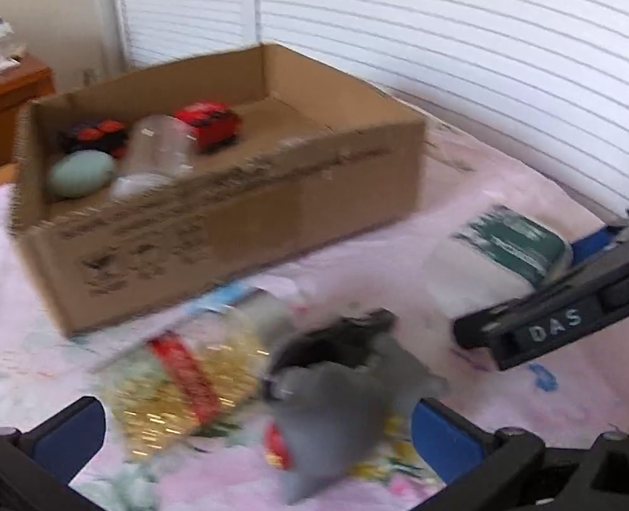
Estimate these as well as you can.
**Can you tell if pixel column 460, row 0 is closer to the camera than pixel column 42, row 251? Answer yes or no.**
no

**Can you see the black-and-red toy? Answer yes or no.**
yes

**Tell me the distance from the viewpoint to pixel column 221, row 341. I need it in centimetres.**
Close to 19.9 centimetres.

